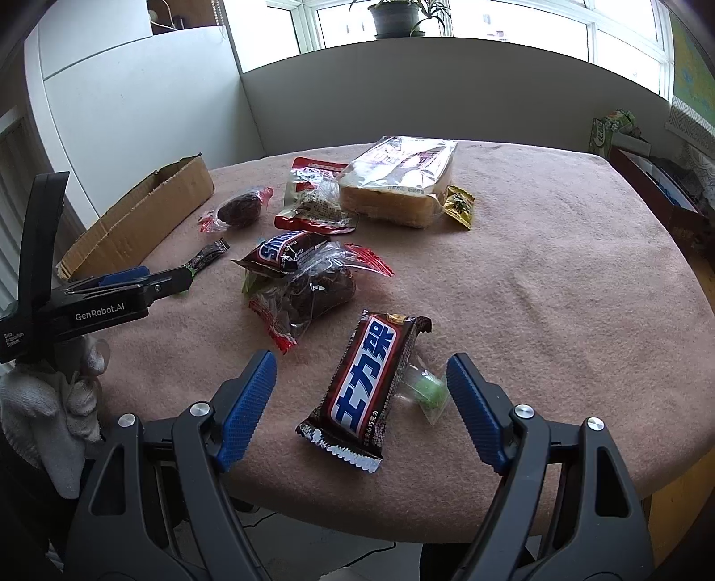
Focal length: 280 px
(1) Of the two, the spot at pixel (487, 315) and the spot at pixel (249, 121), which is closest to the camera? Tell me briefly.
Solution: The spot at pixel (487, 315) is nearer.
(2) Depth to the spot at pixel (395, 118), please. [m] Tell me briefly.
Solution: It's about 0.690 m away.
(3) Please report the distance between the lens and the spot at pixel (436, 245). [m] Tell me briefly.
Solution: About 0.192 m from the camera.
